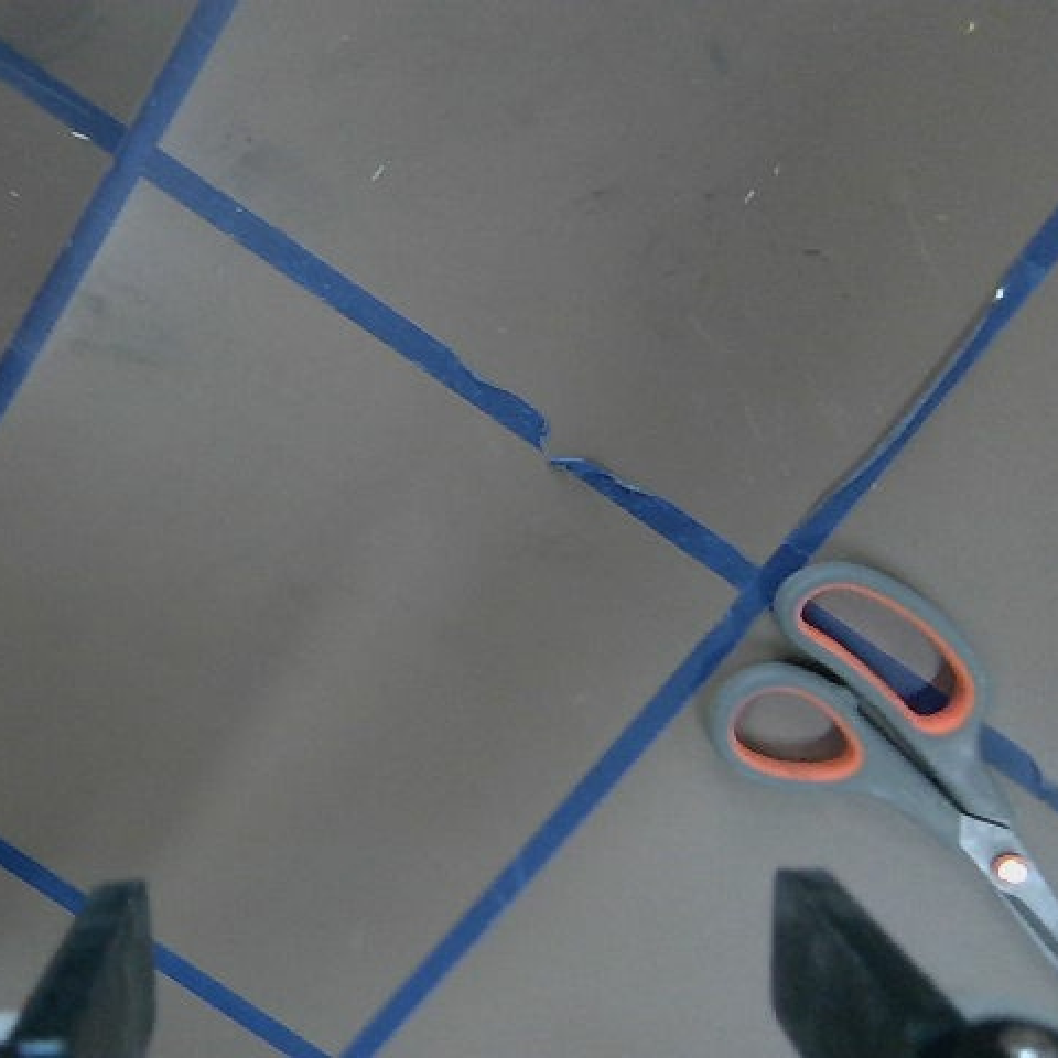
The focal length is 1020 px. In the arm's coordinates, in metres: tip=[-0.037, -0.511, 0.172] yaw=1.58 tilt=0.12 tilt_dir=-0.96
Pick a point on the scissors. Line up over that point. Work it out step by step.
Scissors: at (900, 743)
Going straight down, the gripper lands at: (475, 613)
Offset right in the picture ≈ 0.135 m
Offset up in the picture ≈ -0.041 m
Picture right, in the arm's axes = (cos(yaw), sin(yaw)) = (cos(1.58), sin(1.58)) = (-0.009, 1.000)
Picture up, in the arm's axes = (-sin(yaw), cos(yaw)) = (-1.000, -0.009)
Move = offset right * picture right + offset up * picture up = 0.135 * (-0.009, 1.000) + (-0.041) * (-1.000, -0.009) = (0.040, 0.135) m
New position = tip + move = (-0.037, -0.511) + (0.040, 0.135) = (0.003, -0.376) m
Length of the move = sqrt(0.040^2 + 0.135^2) = 0.141 m
Lined up before moving (within 0.02 m)? 0.141 >= 0.02, so no
